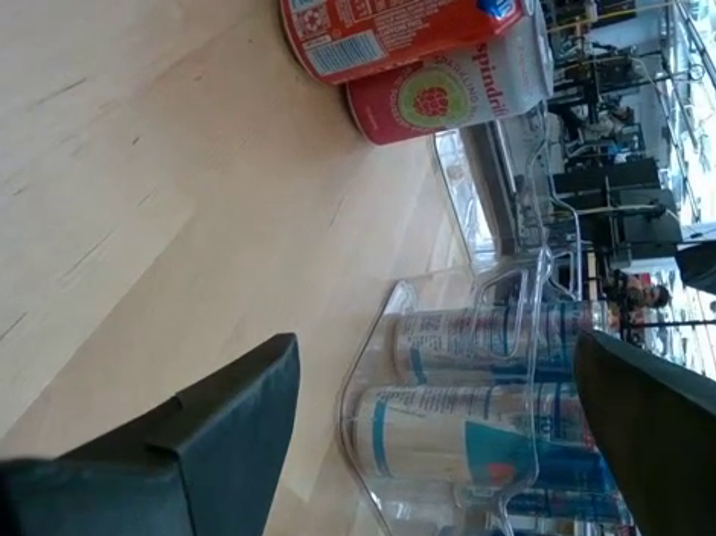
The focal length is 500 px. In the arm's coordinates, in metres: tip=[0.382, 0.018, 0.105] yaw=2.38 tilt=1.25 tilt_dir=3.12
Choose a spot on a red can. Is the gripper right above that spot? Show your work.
Red can: pixel (355, 38)
Where the gripper would land: (91, 377)
Gap right in the picture ≈ 0.070 m
Gap up in the picture ≈ 0.176 m
Picture right, in the arm's axes = (cos(yaw), sin(yaw)) = (cos(2.38), sin(2.38)) = (-0.724, 0.690)
Picture up, in the arm's axes = (-sin(yaw), cos(yaw)) = (-0.690, -0.724)
Move = gap right × picture right + gap up × picture up = 0.070 × (-0.724, 0.690) + 0.176 × (-0.690, -0.724) = (-0.172, -0.079) m
Target = tip + move = (0.382, 0.018) + (-0.172, -0.079) = (0.210, -0.061) m
Length of the move = √((-0.172)² + (-0.079)²) = 0.189 m
Lined up (within 0.02 m)? 0.189 ≥ 0.02, so no
